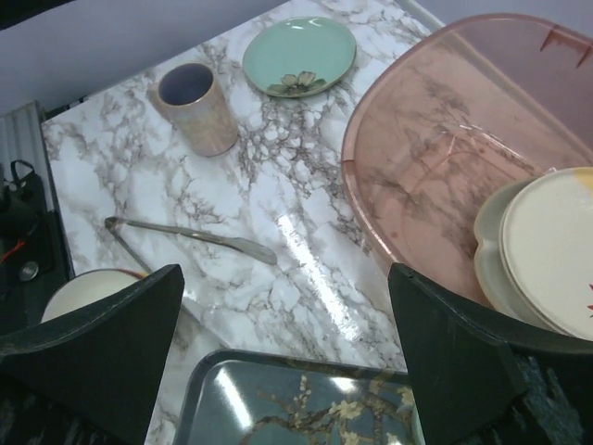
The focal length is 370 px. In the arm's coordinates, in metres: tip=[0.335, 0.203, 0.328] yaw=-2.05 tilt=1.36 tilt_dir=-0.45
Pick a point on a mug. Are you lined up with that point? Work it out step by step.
Mug: at (210, 138)
Where the gripper would land, going straight down: (327, 364)
Error right in the picture ~ -0.160 m
Error up in the picture ~ 0.318 m
Picture right, in the arm's axes = (cos(yaw), sin(yaw)) = (cos(-2.05), sin(-2.05)) = (-0.461, -0.887)
Picture up, in the arm's axes = (-sin(yaw), cos(yaw)) = (0.887, -0.461)
Move = error right * picture right + error up * picture up = -0.160 * (-0.461, -0.887) + 0.318 * (0.887, -0.461) = (0.356, -0.005) m
Target = tip + move = (0.335, 0.203) + (0.356, -0.005) = (0.691, 0.198) m
Length of the move = sqrt(0.356**2 + (-0.005)**2) = 0.356 m
Lined up (within 0.02 m)? 0.356 >= 0.02, so no
